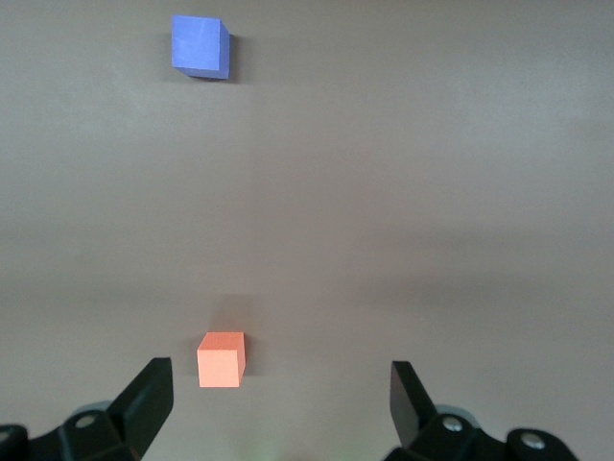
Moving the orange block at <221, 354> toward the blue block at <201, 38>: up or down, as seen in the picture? up
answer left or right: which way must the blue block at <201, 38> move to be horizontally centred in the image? right
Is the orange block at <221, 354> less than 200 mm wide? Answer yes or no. Yes
